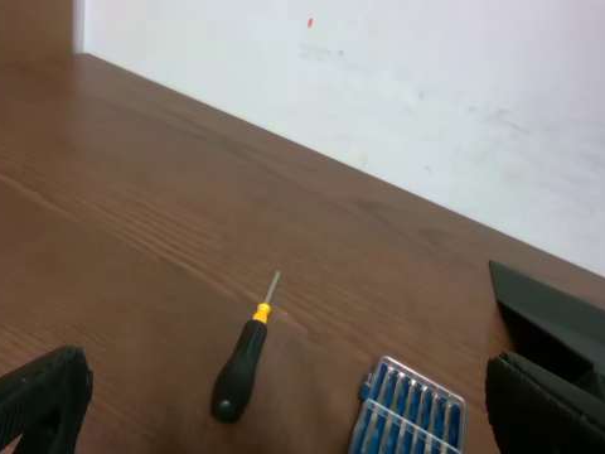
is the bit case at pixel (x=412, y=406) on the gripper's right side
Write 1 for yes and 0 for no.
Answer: 1
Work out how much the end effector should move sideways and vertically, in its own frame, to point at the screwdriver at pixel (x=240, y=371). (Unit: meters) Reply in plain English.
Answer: The sideways and vertical offset from the gripper's axis to the screwdriver at pixel (x=240, y=371) is 0.032m left and 0.126m down.
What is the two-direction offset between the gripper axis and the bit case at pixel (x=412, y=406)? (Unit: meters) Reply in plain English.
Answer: The alignment correction needed for the bit case at pixel (x=412, y=406) in the tool frame is 0.087m right and 0.168m down.
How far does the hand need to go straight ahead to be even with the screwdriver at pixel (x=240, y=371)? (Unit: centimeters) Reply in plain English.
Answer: Along the gripper's pointing direction, the screwdriver at pixel (x=240, y=371) lies ahead of the fingertips by 12.5cm.
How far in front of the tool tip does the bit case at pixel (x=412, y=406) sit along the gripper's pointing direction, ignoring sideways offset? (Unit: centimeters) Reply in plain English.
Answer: The along-axis distance from the fingertips to the bit case at pixel (x=412, y=406) works out to 13.3cm.
